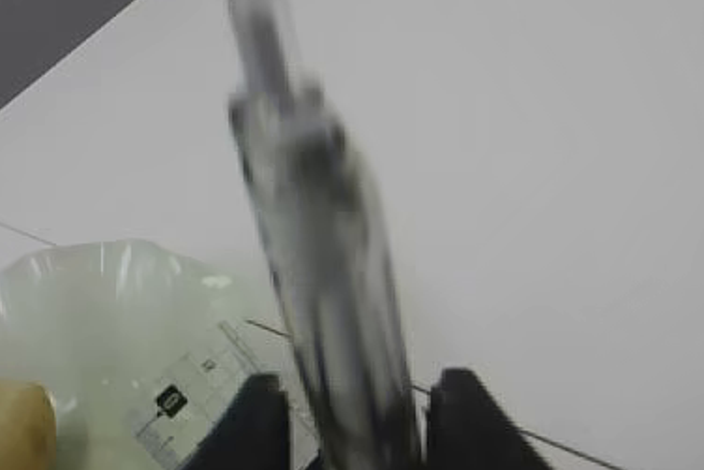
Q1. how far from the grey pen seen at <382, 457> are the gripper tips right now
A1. About 0.010 meters.

